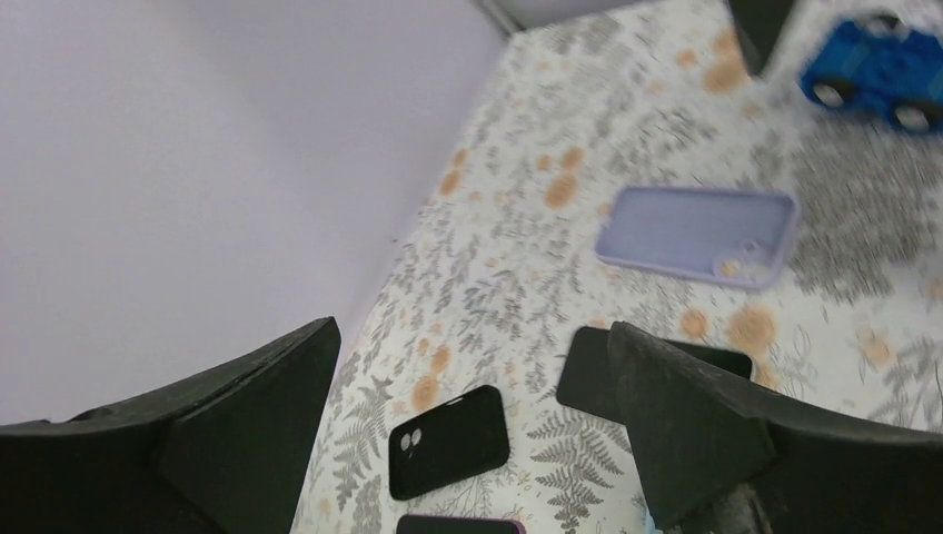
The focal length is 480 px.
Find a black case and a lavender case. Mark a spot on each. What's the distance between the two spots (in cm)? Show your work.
Black case: pixel (448, 442), depth ≈ 46.5 cm
Lavender case: pixel (697, 234), depth ≈ 38.1 cm
Gap across the image ≈ 28.3 cm
Depth gap = 46.5 - 38.1 = 8.4 cm
Straight-line distance = √(gap across the image² + depth gap²) = √(28.3² + 8.4²) = 29.5 cm
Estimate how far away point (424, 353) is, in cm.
55.1
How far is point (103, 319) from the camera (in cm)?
50.3
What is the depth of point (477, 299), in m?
0.527
